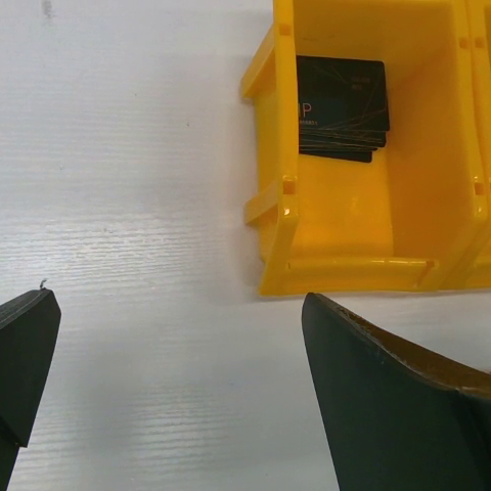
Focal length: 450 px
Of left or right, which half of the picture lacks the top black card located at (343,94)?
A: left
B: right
A: left
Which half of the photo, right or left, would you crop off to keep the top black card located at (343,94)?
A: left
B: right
A: left
